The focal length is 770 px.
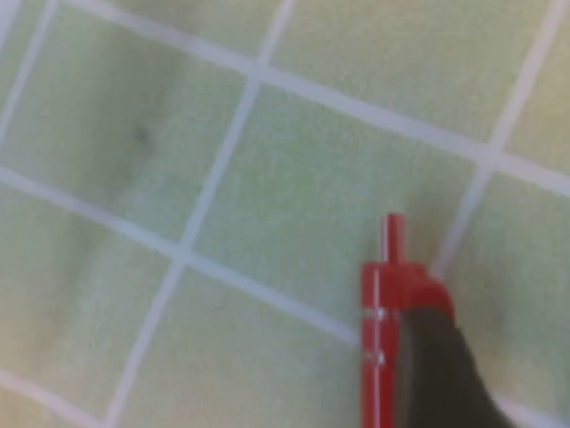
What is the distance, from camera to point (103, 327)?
0.546 feet

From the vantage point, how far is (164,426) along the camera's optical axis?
0.531 feet

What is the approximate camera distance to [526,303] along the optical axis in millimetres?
146

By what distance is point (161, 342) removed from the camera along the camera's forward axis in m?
0.163

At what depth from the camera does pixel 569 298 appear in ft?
0.473

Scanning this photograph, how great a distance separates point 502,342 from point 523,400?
0.257 ft

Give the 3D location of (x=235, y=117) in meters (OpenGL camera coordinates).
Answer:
(-0.010, 0.020, -0.162)

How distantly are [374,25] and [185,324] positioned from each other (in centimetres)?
7.2

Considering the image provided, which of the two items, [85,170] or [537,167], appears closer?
[537,167]

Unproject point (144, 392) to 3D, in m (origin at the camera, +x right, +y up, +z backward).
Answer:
(-0.030, -0.038, -0.163)

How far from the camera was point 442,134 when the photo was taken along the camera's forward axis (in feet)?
0.496

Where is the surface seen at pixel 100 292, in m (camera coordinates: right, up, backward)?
(-0.040, -0.017, -0.167)

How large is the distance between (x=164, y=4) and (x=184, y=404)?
85 millimetres

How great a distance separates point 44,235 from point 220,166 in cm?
4.3

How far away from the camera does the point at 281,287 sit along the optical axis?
15.7 centimetres

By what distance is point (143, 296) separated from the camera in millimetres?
165

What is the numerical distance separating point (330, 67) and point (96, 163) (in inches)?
2.17

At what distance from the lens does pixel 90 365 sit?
0.547 ft

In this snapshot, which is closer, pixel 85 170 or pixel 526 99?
pixel 526 99

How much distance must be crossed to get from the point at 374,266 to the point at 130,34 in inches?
2.93
